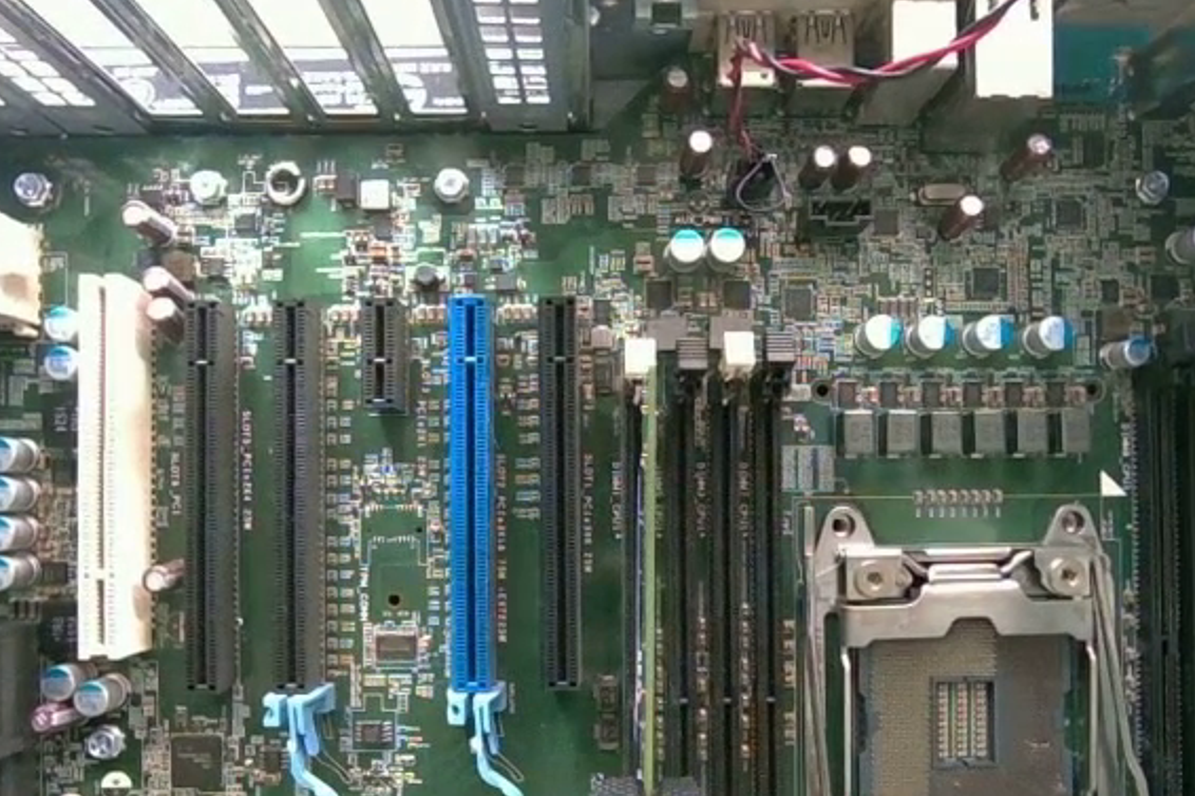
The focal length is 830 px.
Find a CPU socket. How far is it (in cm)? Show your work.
Position in the image: (968, 704)
Opposite edges: (803, 718), (1126, 718)
Size in pixels = 1126 − 803 = 323 px
Real size ≈ 7.9 cm
Distance = focal length × real size ÷ size in pixels = 830 × 7.9 ÷ 323 = 20.3 cm
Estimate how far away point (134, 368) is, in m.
0.19
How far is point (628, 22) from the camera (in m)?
0.18
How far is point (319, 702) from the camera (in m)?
0.19
